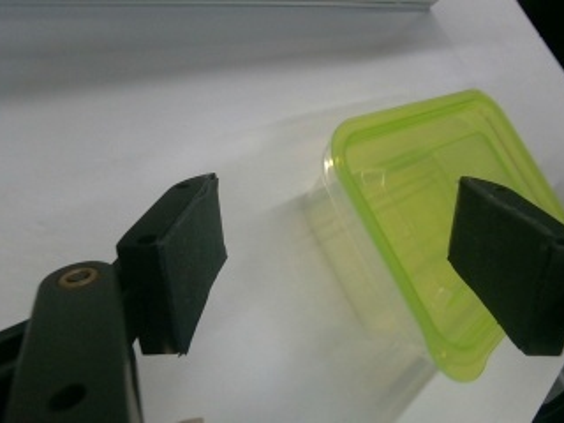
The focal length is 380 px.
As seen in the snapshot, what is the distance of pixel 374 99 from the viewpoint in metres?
0.258

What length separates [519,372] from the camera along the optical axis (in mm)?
222

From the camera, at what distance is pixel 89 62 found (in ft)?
0.570

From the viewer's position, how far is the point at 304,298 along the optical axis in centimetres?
17.6

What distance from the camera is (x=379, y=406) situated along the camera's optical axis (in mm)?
172

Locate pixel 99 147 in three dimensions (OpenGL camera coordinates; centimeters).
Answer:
(-7.4, 2.6, -16.1)

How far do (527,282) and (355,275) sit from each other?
12.1 cm

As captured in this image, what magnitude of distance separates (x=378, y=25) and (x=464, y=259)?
0.829 feet

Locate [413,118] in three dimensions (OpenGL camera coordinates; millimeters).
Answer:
(65, 46, -186)

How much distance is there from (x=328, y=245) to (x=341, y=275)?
16 mm

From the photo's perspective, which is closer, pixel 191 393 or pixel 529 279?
pixel 529 279

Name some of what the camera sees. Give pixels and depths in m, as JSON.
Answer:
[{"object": "tub", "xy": [432, 219], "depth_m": 0.235}]

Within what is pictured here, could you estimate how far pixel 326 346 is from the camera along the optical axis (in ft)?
0.565

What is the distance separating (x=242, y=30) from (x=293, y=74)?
0.125 ft

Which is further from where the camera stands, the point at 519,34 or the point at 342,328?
the point at 519,34

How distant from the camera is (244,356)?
0.507ft

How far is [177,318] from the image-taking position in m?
0.079

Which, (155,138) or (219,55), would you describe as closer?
(155,138)
